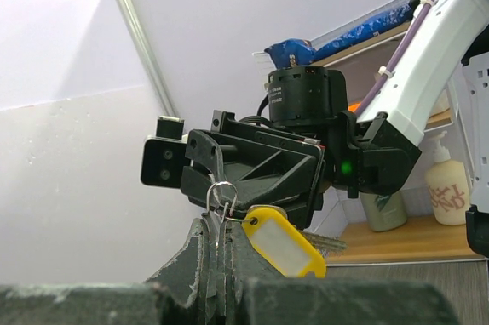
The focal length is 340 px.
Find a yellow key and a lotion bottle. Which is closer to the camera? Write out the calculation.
Yellow key: pixel (274, 237), depth ≈ 15.3 cm
Lotion bottle: pixel (446, 182), depth ≈ 65.9 cm
Depths: 15.3 < 65.9
Answer: yellow key
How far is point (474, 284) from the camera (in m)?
0.519
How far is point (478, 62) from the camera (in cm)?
38.1
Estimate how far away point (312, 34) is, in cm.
75.8
